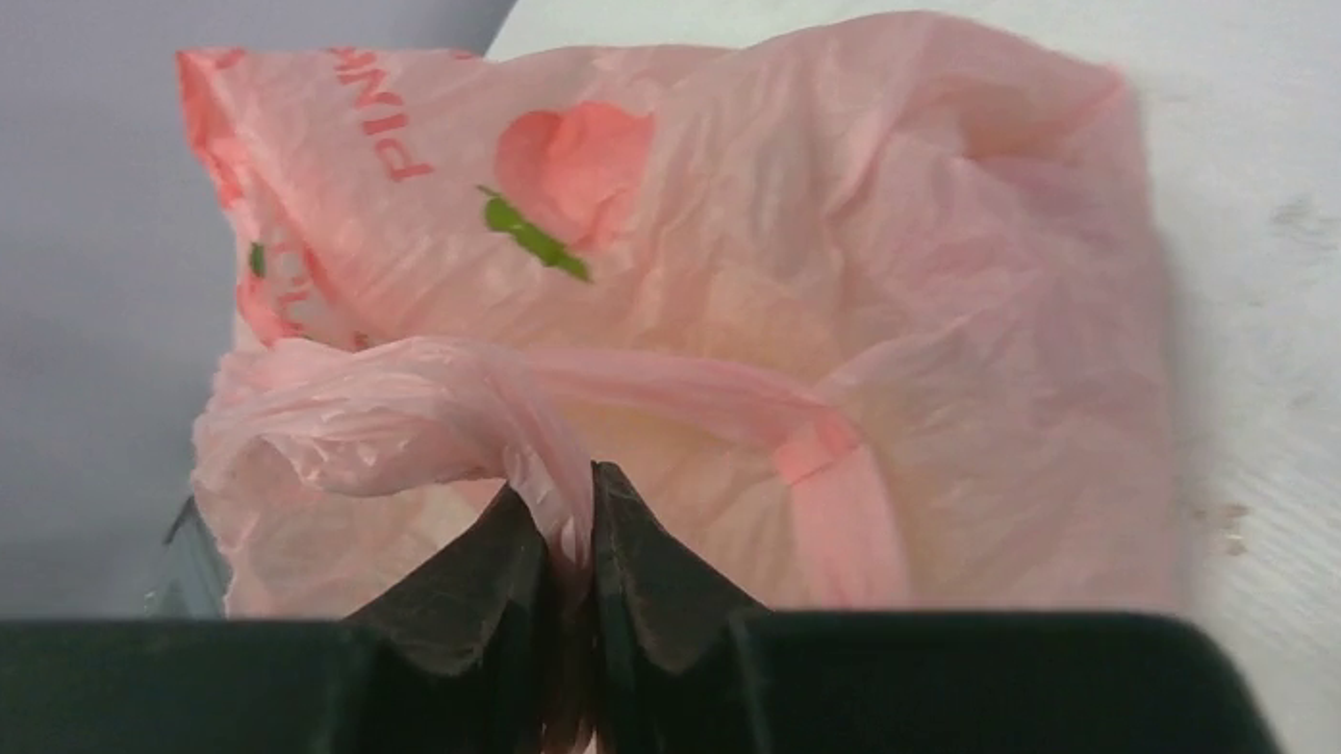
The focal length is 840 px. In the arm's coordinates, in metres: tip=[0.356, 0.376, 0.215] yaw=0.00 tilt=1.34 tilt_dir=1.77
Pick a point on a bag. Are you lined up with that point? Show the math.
Bag: pixel (762, 270)
Going straight down, the gripper lands at: (567, 478)
Error right in the image ≈ 0.004 m
Error up in the image ≈ 0.074 m
Image right, in the arm's axes = (cos(yaw), sin(yaw)) = (cos(0.00), sin(0.00)) = (1.000, 0.000)
Image up, in the arm's axes = (-sin(yaw), cos(yaw)) = (0.000, 1.000)
Move = error right × image right + error up × image up = 0.004 × (1.000, 0.000) + 0.074 × (0.000, 1.000) = (0.004, 0.074) m
Target = tip + move = (0.356, 0.376) + (0.004, 0.074) = (0.360, 0.450) m
Length of the move = √(0.004² + 0.074²) = 0.074 m
Lined up (within 0.02 m)? 0.074 ≥ 0.02, so no
